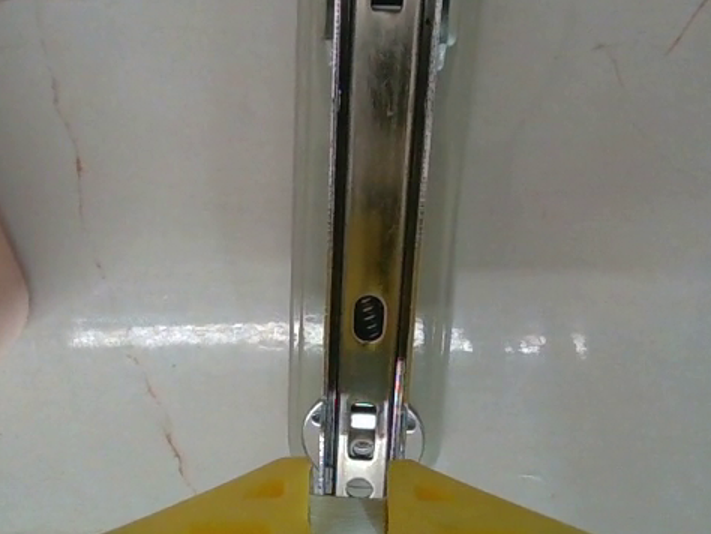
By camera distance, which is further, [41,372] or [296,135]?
[41,372]

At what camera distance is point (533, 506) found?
0.149m

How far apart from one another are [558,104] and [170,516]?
0.323 feet

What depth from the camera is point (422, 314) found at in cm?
13.3

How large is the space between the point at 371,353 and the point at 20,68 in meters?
0.094

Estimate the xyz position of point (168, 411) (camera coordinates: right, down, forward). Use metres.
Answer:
(-0.048, 0.037, 0.148)

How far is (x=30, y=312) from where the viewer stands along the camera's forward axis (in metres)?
0.141

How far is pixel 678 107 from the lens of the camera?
0.114m

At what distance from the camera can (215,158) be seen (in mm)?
124

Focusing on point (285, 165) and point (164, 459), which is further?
point (164, 459)

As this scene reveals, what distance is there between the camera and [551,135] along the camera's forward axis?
0.117 metres

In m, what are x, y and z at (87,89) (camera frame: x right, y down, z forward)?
(-0.056, -0.037, 0.121)

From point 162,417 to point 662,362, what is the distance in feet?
0.395

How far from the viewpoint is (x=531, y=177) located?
0.120m

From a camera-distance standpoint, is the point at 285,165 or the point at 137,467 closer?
the point at 285,165

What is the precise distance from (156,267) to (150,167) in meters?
0.023

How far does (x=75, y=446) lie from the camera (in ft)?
0.507

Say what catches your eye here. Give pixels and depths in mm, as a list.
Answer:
- magazine channel (384, 144): 90 mm
